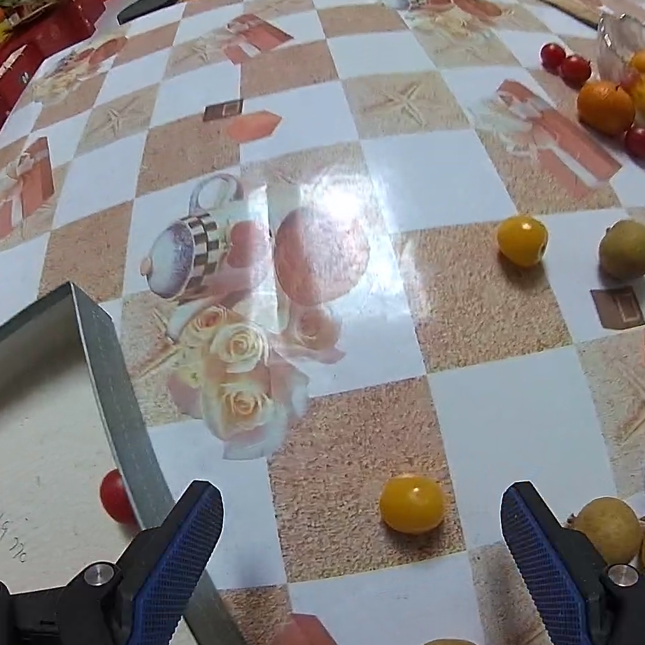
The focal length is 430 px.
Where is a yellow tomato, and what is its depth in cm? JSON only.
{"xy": [411, 504], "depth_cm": 13.1}
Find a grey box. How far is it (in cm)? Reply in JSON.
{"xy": [8, 523], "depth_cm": 13.8}
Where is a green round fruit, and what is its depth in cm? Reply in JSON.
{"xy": [628, 250], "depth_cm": 15.2}
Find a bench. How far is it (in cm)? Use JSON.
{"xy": [497, 411], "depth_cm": 15.4}
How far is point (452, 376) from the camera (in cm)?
16.0
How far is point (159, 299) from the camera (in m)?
0.178
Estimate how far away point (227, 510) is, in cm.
14.7
